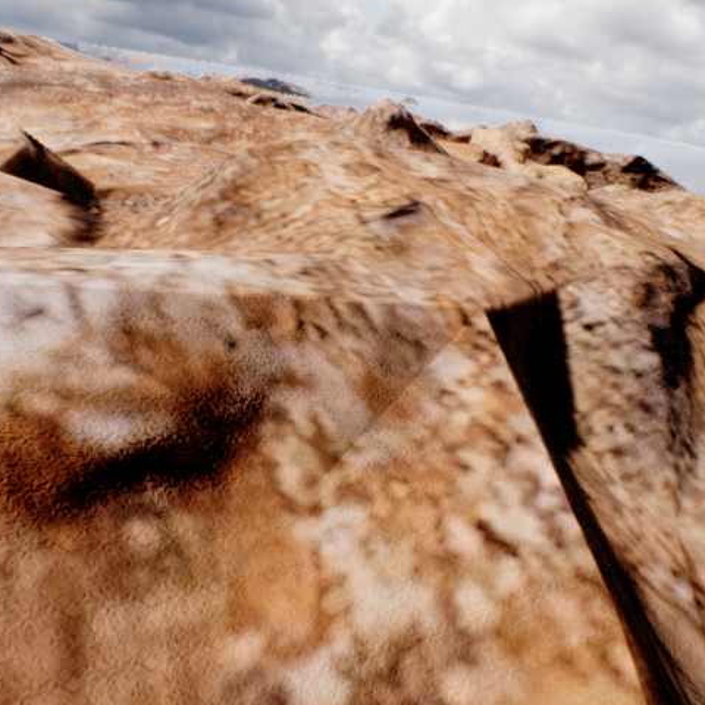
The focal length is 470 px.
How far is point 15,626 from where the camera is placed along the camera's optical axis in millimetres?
2011

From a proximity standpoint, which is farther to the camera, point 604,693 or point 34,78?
point 34,78

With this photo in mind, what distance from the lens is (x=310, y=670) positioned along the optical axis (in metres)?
2.49

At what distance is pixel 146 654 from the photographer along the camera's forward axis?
7.20ft

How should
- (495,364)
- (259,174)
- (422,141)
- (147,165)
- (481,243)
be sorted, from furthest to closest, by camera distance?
(422,141), (147,165), (259,174), (481,243), (495,364)

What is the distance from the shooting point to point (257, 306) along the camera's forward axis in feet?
11.6

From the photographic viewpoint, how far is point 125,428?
2.72 m

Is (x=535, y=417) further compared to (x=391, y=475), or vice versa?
(x=535, y=417)

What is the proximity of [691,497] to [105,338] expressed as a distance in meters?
5.62

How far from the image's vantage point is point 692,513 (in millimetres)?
4988

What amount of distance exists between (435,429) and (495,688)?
150 cm

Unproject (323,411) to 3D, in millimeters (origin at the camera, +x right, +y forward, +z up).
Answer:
(-217, 3423, -416)

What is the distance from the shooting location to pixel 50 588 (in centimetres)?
214

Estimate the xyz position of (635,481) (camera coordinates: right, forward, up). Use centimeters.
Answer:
(284, 511, -127)

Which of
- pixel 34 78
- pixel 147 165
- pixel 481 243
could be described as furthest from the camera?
pixel 34 78

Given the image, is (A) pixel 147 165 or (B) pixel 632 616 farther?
(A) pixel 147 165

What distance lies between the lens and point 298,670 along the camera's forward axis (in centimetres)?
246

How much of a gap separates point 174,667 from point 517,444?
2.45m

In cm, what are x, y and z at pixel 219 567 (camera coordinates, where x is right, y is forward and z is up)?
(-72, 257, -114)

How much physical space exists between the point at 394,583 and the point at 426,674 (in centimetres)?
43

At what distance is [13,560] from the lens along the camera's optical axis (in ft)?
6.97

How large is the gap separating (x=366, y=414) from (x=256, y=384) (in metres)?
0.86

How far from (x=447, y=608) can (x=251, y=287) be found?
8.19ft
